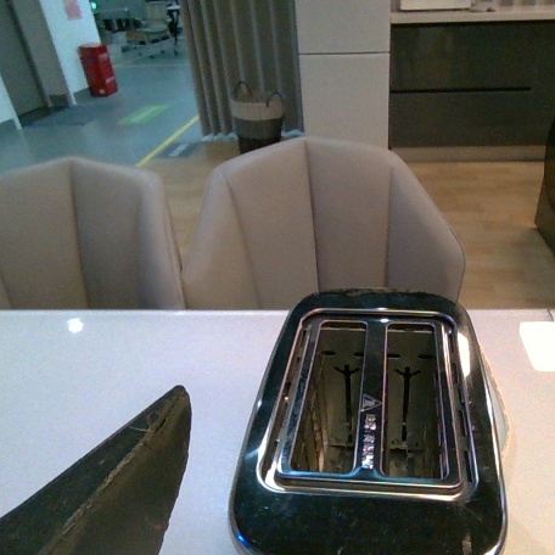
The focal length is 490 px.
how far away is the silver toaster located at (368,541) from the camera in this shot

about 236 mm

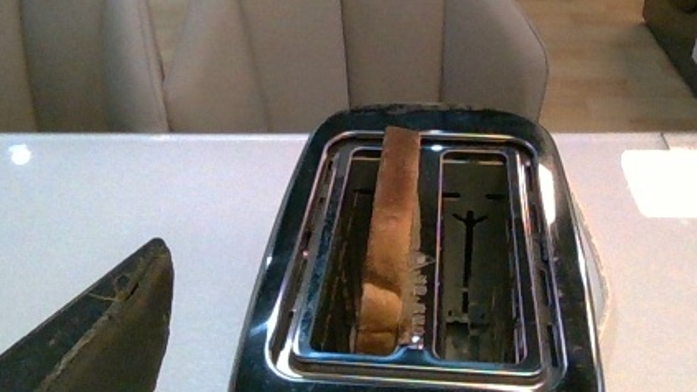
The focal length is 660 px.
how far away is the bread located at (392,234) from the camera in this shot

about 289 mm

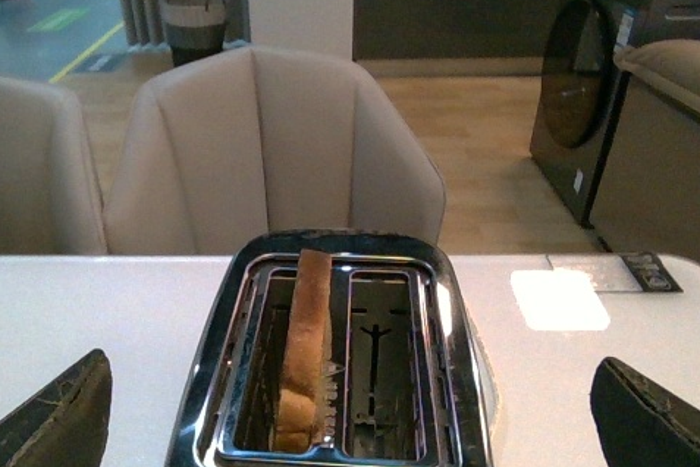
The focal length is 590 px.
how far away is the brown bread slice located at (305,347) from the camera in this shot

about 289 mm

